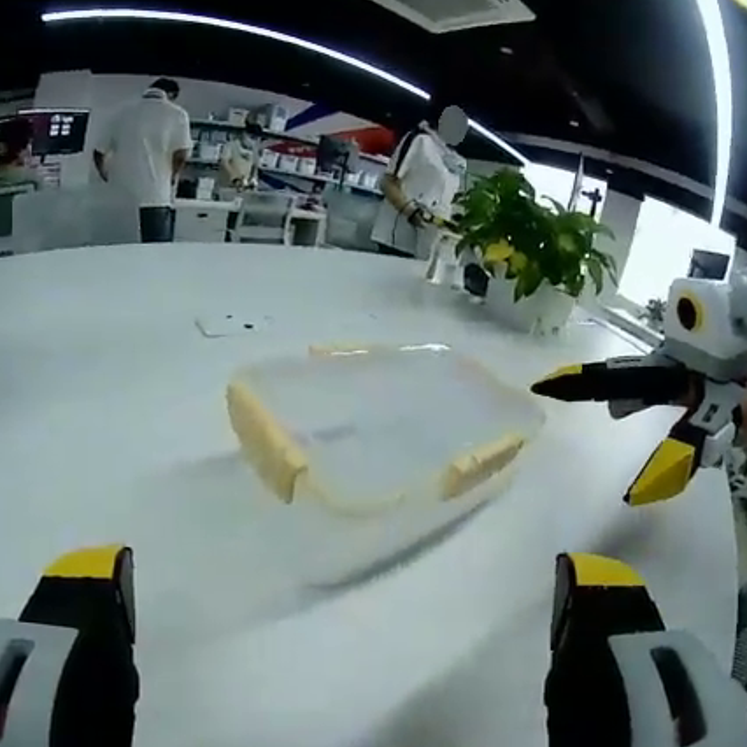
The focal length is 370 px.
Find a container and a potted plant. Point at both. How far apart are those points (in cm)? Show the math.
Container: pixel (379, 444), depth ≈ 27.3 cm
Potted plant: pixel (539, 251), depth ≈ 61.9 cm
Difference across the image ≈ 45.7 cm
Depth difference = 61.9 − 27.3 = 34.6 cm
Distance = √(difference across the image² + depth difference²) = √(45.7² + 34.6²) = 57.3 cm
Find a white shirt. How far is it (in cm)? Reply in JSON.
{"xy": [141, 137], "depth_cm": 170.2}
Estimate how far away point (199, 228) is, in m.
2.580
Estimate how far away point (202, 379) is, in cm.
29.9
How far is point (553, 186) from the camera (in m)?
4.594
